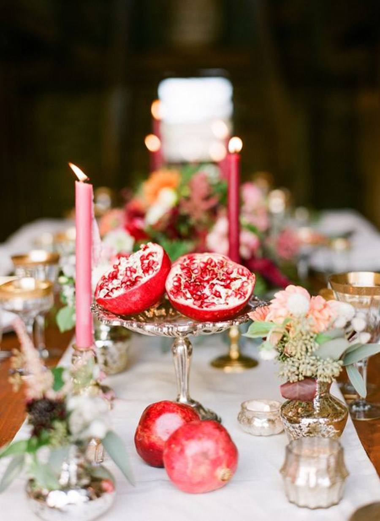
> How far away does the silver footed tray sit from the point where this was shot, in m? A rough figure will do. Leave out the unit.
1.14
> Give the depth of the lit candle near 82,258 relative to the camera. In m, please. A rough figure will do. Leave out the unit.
1.10
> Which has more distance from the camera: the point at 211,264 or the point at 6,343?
point at 6,343
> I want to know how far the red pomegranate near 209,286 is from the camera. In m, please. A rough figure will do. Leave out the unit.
1.16
